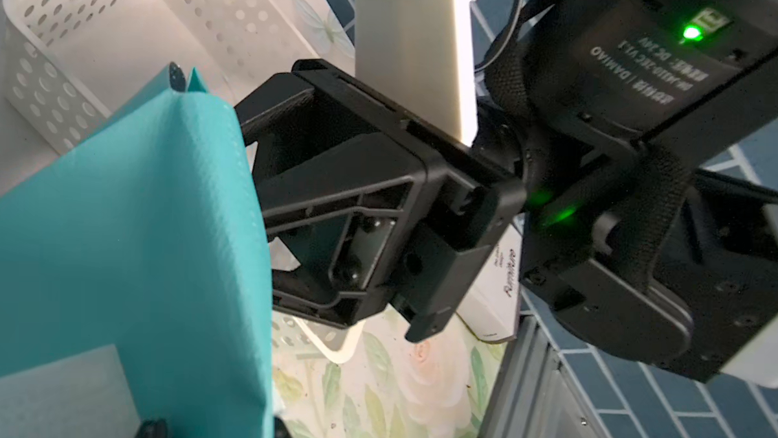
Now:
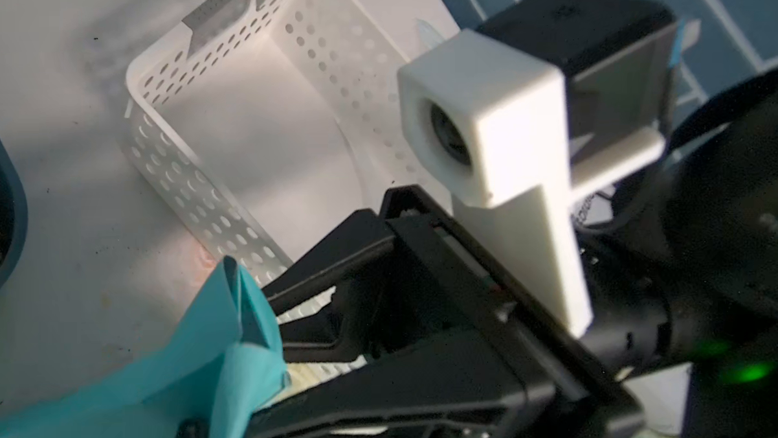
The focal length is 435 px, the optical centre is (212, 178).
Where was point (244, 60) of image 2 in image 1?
[133, 15]
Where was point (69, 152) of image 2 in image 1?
out of view
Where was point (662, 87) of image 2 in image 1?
moved
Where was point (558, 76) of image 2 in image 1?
moved
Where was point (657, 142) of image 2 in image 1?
moved
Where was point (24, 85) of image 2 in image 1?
out of view
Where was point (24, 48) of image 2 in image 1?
out of view
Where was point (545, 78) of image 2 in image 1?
moved
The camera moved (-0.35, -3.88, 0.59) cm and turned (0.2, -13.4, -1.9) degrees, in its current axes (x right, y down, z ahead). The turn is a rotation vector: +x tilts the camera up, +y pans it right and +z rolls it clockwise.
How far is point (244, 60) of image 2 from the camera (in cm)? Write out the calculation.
Same point in image 1: (133, 15)
Lens distortion: small, but non-square pixels can throw off triangulation
Estimated depth: about 39.6 cm
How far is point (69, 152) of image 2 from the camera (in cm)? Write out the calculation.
Same point in image 1: out of view, so can't triangulate
Estimated depth: about 31.1 cm
